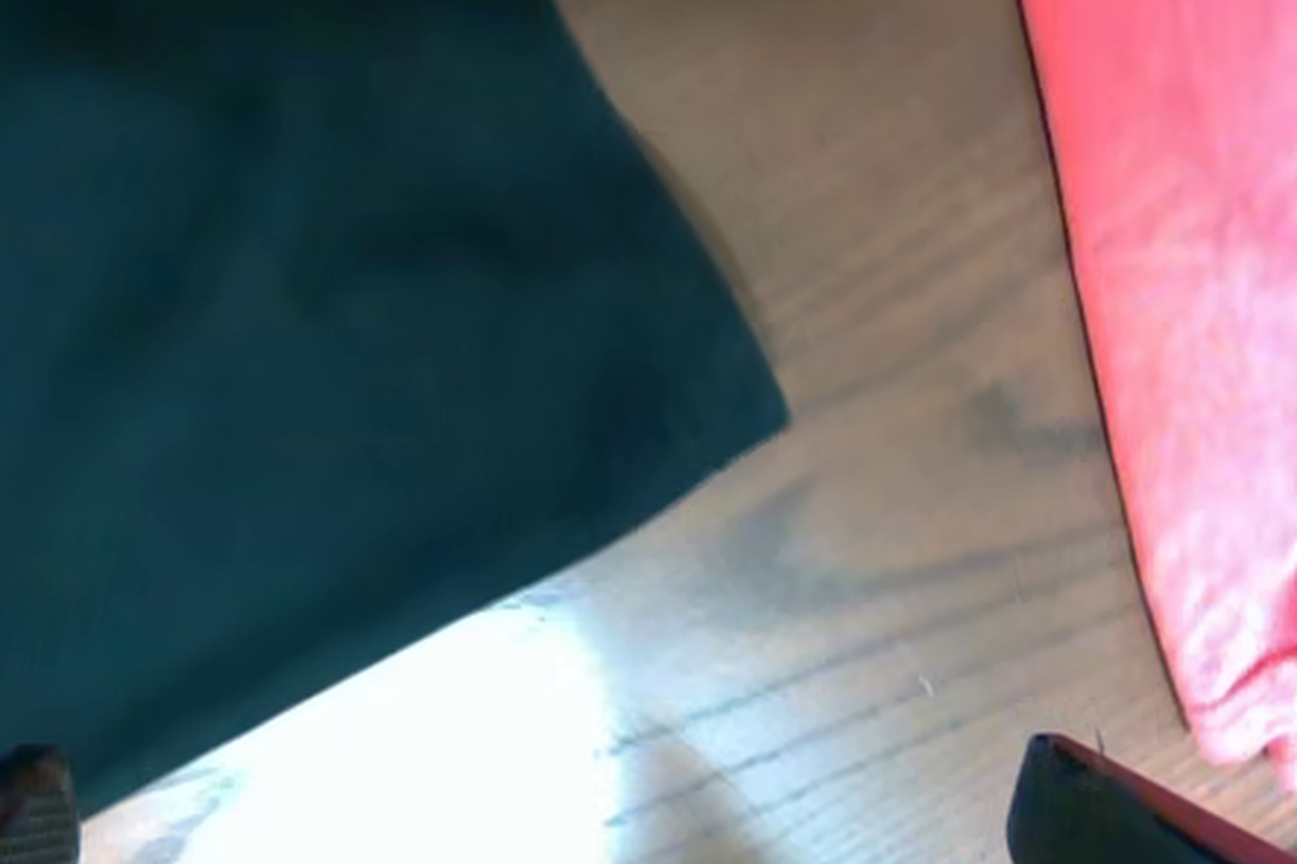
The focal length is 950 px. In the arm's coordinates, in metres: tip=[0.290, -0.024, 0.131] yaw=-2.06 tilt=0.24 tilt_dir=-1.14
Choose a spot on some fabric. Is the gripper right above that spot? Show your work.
Fabric: pixel (1257, 74)
Where the gripper would land: (452, 471)
Offset right in the image ≈ 0.197 m
Offset up in the image ≈ 0.097 m
Image right, in the arm's axes = (cos(yaw), sin(yaw)) = (cos(-2.06), sin(-2.06)) = (-0.470, -0.883)
Image up, in the arm's axes = (-sin(yaw), cos(yaw)) = (0.883, -0.470)
Move = offset right · image right + offset up · image up = 0.197 · (-0.470, -0.883) + 0.097 · (0.883, -0.470) = (-0.007, -0.220) m
New position = tip + move = (0.290, -0.024) + (-0.007, -0.220) = (0.283, -0.244) m
Length of the move = √((-0.007)² + (-0.220)²) = 0.220 m
Lined up (within 0.02 m)? 0.220 ≥ 0.02, so no
